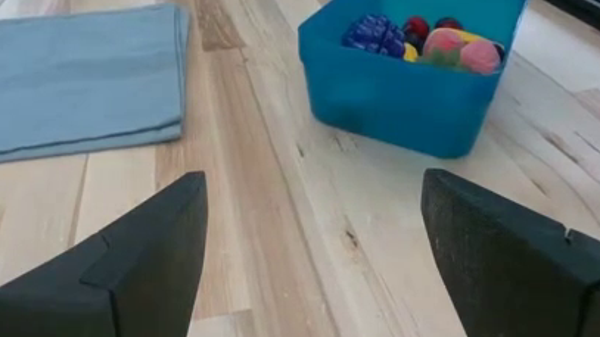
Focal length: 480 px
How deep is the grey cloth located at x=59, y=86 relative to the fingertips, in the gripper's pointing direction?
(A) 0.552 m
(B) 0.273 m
B
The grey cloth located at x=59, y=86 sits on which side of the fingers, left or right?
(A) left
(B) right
A
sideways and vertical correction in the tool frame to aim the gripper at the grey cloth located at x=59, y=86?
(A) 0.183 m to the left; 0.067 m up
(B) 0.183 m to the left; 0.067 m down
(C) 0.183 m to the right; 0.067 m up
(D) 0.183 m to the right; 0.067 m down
B
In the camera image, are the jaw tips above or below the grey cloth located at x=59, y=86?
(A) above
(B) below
B
